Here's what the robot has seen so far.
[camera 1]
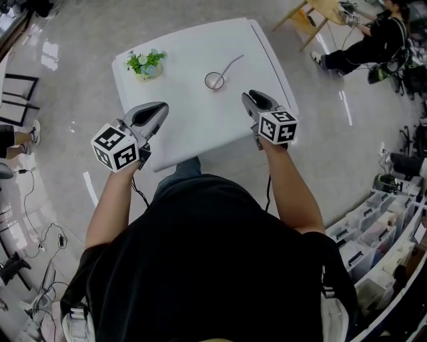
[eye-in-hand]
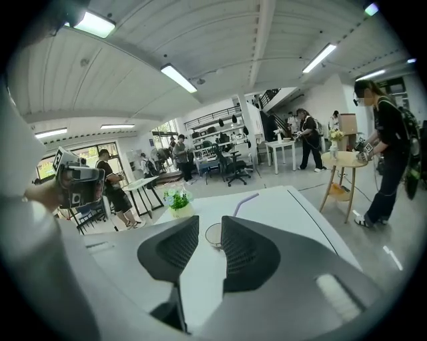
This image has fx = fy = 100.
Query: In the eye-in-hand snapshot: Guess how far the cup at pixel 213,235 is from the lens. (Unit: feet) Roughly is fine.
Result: 1 foot
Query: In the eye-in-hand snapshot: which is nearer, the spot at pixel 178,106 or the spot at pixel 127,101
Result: the spot at pixel 127,101
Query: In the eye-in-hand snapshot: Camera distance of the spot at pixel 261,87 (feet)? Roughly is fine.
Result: 9 feet
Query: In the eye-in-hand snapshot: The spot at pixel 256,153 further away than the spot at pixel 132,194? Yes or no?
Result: yes
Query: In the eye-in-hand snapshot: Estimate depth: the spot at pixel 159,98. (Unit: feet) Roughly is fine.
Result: 8 feet
